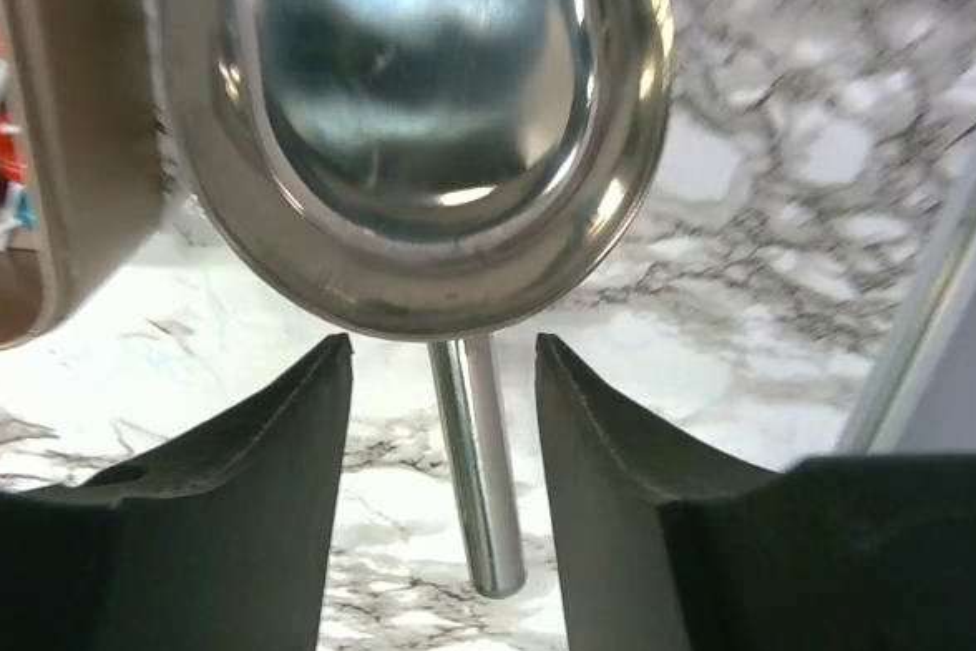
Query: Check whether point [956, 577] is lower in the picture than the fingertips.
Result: Yes
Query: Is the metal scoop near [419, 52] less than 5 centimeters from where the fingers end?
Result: No
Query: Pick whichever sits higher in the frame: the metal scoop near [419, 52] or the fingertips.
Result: The metal scoop near [419, 52]
